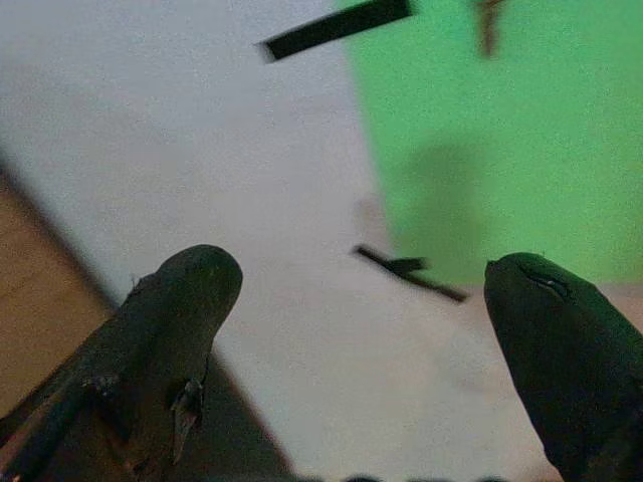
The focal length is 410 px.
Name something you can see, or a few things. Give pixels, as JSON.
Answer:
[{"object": "white wall", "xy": [202, 151]}]

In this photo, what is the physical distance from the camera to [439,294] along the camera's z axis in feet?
1.34

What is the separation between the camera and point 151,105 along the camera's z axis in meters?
0.37

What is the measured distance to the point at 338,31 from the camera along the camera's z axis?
285 mm

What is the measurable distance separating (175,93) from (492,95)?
0.845 ft

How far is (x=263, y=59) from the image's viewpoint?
1.028ft

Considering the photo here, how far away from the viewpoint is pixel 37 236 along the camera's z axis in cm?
48.0

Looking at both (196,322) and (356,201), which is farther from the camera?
(356,201)

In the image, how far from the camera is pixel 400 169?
337 millimetres

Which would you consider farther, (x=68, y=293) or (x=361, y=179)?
(x=68, y=293)

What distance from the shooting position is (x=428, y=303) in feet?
1.38

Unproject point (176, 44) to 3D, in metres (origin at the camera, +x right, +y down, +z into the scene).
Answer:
(-0.119, -0.157, 0.325)

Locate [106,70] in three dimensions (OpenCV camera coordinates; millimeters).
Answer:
(-192, -150, 359)

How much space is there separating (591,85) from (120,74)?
367mm

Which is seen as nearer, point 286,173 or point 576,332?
point 576,332

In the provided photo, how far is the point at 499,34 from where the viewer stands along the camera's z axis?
0.26 metres

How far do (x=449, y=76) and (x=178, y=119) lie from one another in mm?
236

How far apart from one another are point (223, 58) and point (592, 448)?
13.23 inches
